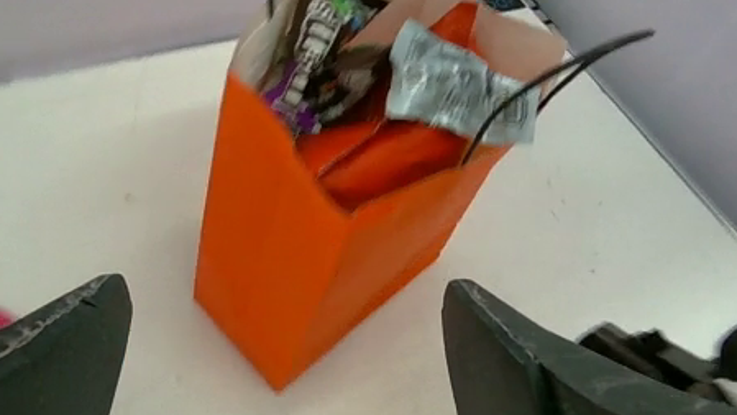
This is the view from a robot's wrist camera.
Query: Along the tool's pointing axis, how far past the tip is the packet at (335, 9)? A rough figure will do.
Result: Roughly 273 mm
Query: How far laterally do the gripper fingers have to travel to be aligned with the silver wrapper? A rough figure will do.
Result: 81 mm right
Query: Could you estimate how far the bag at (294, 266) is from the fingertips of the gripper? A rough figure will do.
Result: Roughly 226 mm
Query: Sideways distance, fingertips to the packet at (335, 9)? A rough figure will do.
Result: 22 mm right
